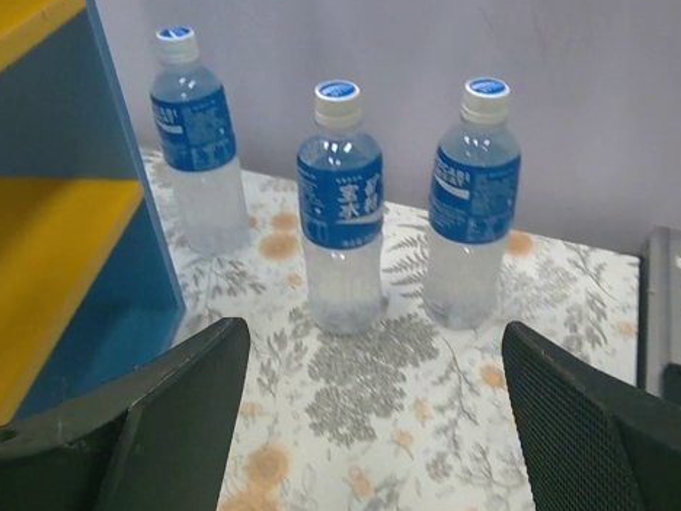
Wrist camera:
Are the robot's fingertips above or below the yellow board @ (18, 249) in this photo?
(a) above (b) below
b

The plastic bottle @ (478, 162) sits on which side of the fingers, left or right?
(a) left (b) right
b

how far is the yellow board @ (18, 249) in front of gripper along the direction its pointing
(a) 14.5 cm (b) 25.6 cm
a

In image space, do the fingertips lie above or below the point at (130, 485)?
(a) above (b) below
a

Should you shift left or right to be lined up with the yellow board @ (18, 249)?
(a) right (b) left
b

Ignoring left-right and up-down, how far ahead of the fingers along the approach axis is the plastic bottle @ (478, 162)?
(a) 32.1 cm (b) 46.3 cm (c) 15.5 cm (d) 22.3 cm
d

